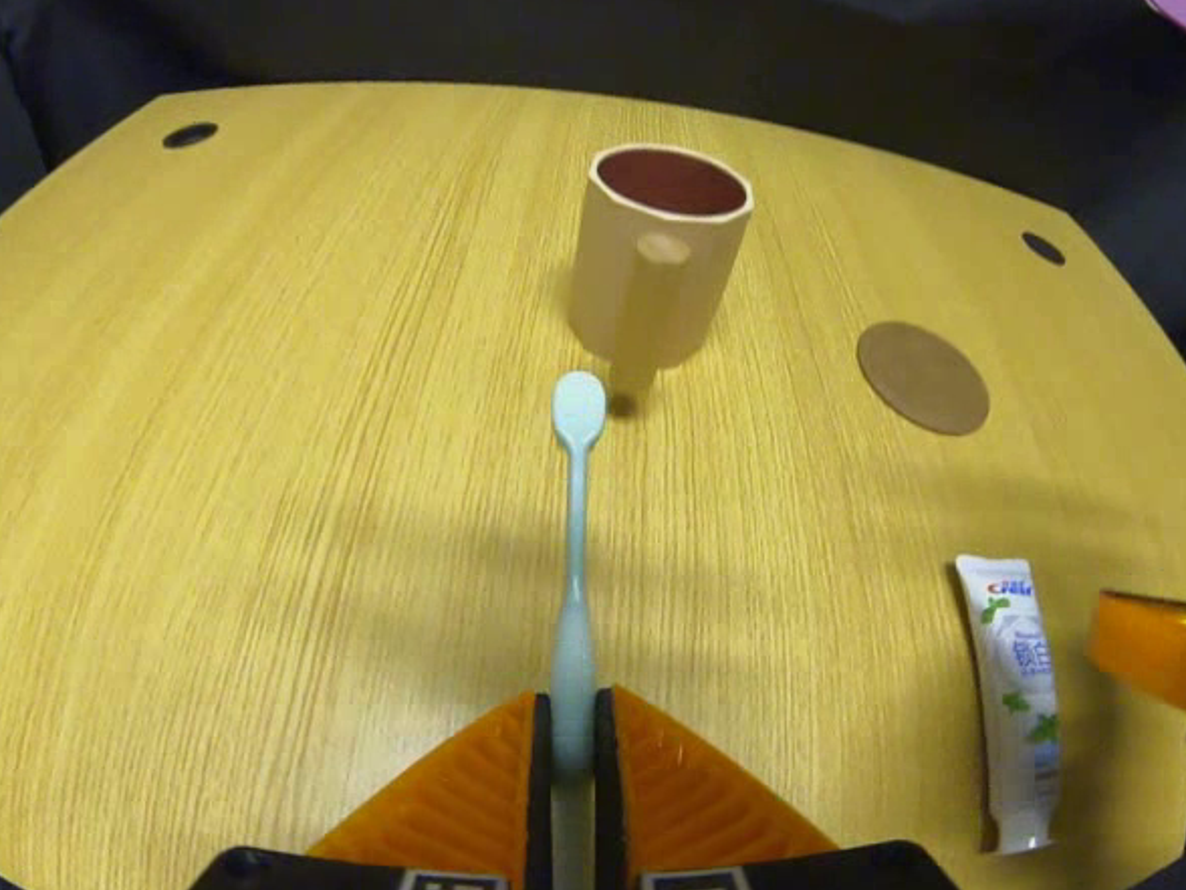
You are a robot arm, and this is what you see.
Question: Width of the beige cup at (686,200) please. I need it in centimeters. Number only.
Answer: 6.9

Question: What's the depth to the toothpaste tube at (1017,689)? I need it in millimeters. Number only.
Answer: 195

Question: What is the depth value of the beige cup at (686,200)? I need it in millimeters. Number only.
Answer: 303

